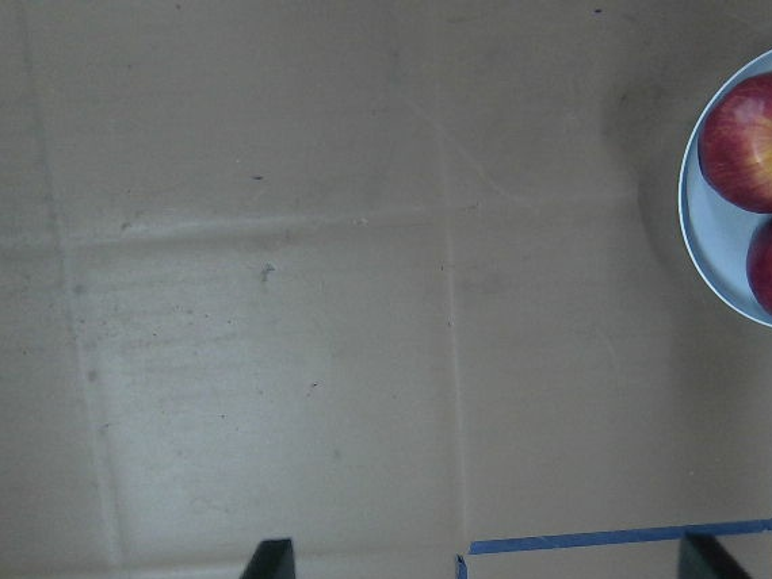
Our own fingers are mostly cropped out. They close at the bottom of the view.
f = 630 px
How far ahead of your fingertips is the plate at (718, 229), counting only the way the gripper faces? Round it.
Roughly 0.26m.

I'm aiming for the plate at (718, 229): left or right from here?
Pretty sure it's right.

